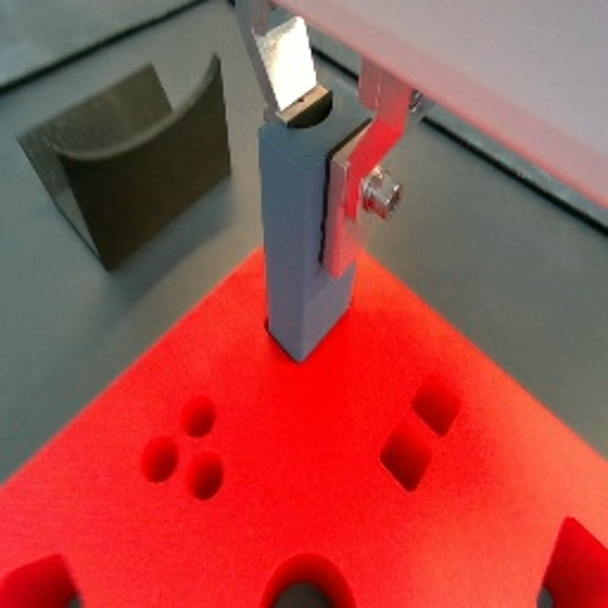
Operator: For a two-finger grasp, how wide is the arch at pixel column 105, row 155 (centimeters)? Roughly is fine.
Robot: 14 cm
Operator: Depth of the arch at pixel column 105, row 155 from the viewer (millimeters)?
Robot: 228 mm
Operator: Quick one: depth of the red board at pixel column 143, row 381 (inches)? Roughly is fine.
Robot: 7 in
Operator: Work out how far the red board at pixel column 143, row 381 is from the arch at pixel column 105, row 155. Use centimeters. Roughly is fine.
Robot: 12 cm
